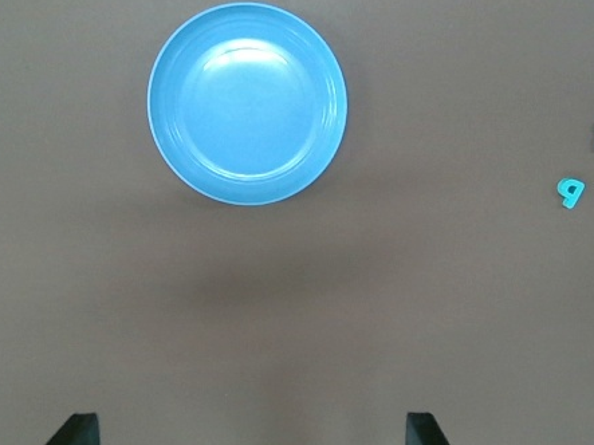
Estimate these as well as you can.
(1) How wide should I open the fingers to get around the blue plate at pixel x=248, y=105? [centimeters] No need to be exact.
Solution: Maybe 20 centimeters.
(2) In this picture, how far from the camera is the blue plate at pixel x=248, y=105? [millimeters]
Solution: Roughly 531 millimeters.
